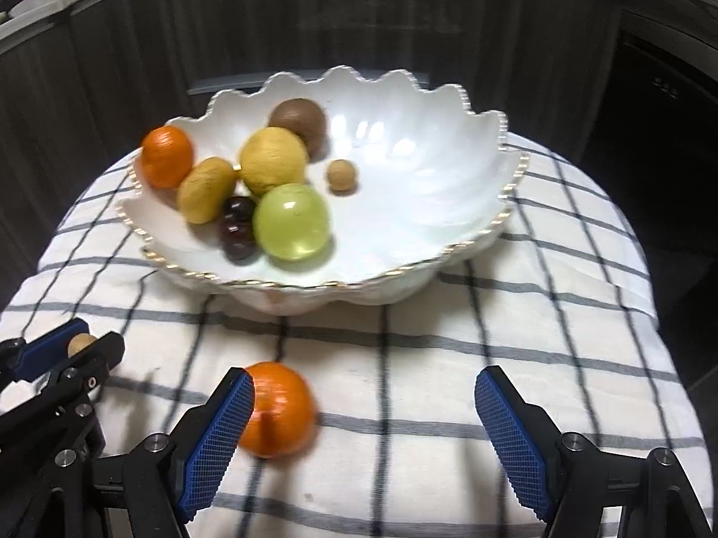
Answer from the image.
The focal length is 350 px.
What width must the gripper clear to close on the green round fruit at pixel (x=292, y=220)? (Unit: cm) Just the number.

4.9

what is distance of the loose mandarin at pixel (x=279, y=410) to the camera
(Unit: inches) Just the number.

5.4

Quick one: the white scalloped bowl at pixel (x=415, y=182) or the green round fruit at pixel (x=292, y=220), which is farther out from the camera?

white scalloped bowl

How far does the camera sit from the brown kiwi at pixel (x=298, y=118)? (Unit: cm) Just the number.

27.7

